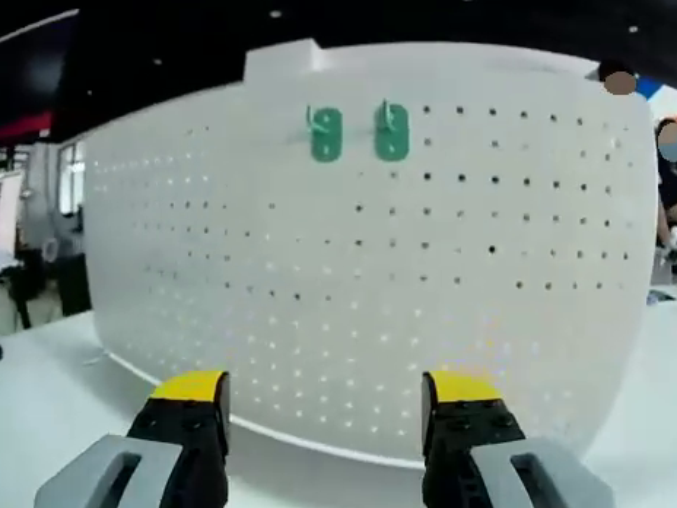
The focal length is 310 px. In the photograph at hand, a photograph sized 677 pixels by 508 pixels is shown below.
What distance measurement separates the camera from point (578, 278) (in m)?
0.19

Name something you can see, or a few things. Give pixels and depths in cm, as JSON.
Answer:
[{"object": "white pegboard", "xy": [364, 263], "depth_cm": 24.2}]

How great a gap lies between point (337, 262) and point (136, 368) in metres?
0.37

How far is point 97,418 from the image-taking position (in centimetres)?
25.5

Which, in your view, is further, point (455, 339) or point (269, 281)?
point (269, 281)

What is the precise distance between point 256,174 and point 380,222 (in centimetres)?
11.6

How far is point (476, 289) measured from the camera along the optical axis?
21.9 cm

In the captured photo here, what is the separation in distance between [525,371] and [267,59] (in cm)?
326.1

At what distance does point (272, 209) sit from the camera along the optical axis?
25.8cm

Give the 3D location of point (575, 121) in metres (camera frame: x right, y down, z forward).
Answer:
(0.187, -0.097, 0.171)

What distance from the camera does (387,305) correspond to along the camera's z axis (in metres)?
0.24

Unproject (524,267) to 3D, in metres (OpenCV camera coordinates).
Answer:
(0.141, 0.013, 0.205)

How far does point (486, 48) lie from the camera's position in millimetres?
2105

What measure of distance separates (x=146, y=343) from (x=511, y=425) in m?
0.43

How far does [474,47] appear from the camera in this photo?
7.025 feet

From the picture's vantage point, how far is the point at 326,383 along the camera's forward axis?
0.27 meters

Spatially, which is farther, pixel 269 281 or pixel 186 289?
pixel 186 289

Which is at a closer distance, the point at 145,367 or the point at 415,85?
the point at 415,85
